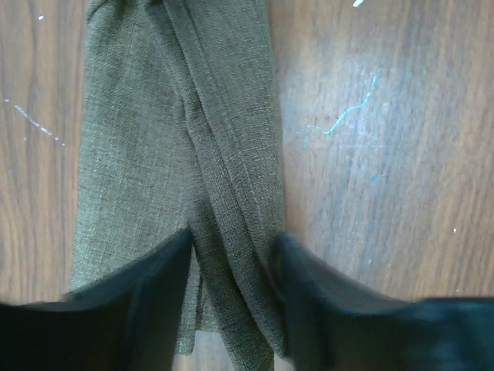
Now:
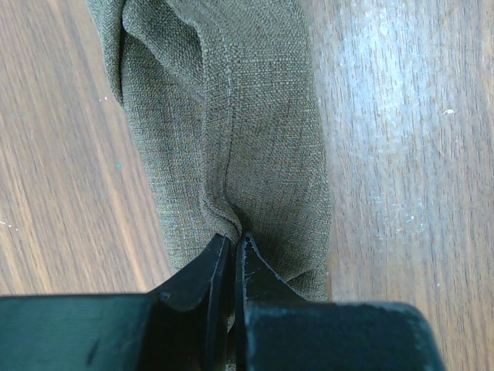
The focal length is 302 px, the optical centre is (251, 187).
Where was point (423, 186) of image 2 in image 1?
[471, 207]
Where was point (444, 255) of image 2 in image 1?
[469, 268]
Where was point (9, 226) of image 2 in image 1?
[56, 139]
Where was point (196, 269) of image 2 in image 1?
on the gripper
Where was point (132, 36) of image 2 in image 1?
out of view
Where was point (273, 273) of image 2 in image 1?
on the gripper
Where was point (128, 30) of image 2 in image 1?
out of view
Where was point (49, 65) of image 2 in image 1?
out of view
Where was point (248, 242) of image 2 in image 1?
on the gripper
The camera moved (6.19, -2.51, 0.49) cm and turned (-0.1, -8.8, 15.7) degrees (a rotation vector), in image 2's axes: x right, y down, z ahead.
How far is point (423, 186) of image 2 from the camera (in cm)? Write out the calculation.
In image 1: (471, 207)
Lens distortion: small
Without the rotation = (471, 207) rotated by (0.1, 8.8, -15.7) degrees = (548, 134)
Disparity in x = 548 - 423 = 125 px
Pixels from centre = 548 - 251 = 297 px
Depth = (focal length * move right - pixels from centre * move ahead) / disparity = (302 * 6.19 - 297 * 0.49) / 125 = (1869.38 - 145.53) / 125 = 1723.85 / 125 = 13.8 cm
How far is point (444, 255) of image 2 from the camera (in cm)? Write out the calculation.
In image 1: (469, 268)
Lens distortion: small
Without the rotation = (469, 268) rotated by (0.1, 8.8, -15.7) degrees = (565, 201)
Disparity in x = 565 - 444 = 121 px
Pixels from centre = 565 - 251 = 314 px
Depth = (focal length * move right - pixels from centre * move ahead) / disparity = (302 * 6.19 - 314 * 0.49) / 121 = (1869.38 - 153.86) / 121 = 1715.52 / 121 = 14.2 cm
